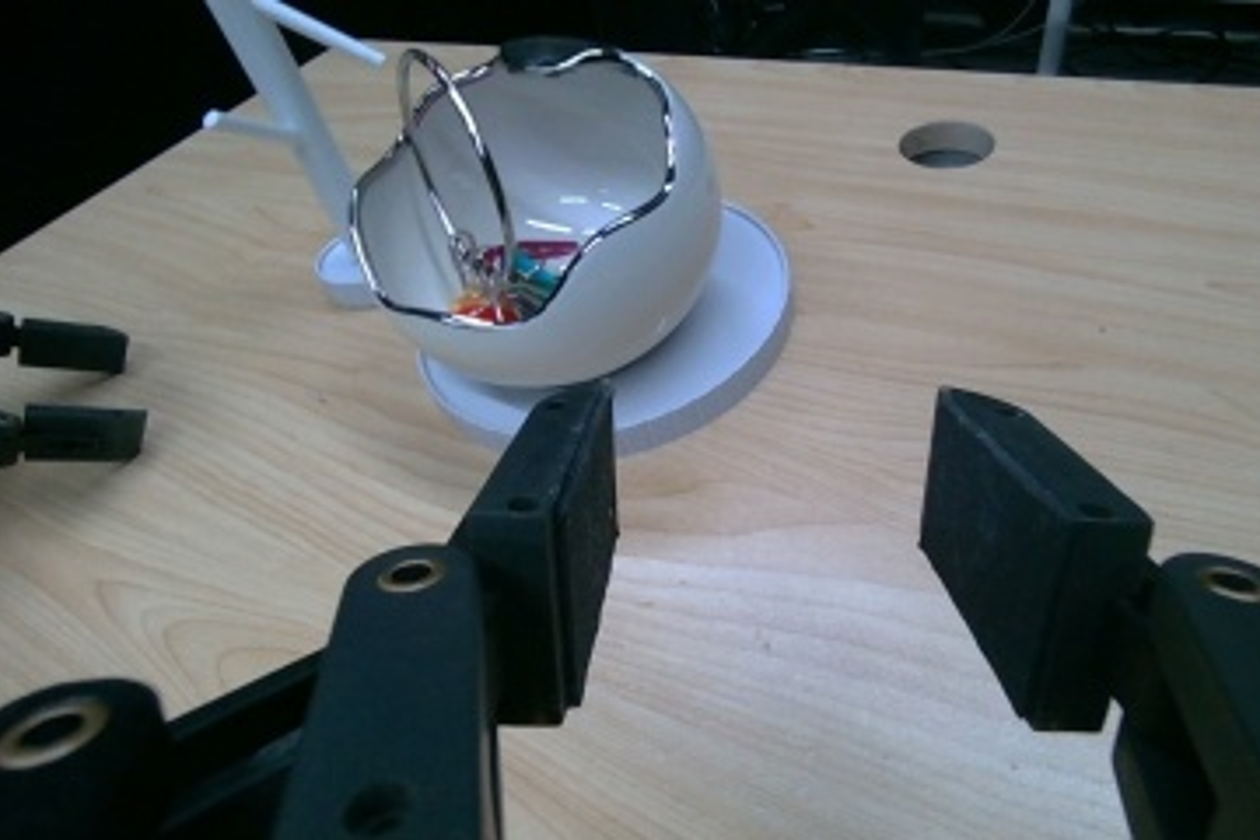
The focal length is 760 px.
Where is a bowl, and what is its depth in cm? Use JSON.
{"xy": [537, 197], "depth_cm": 32.4}
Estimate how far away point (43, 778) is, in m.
0.050
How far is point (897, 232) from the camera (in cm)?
36.0
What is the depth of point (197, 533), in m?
0.301
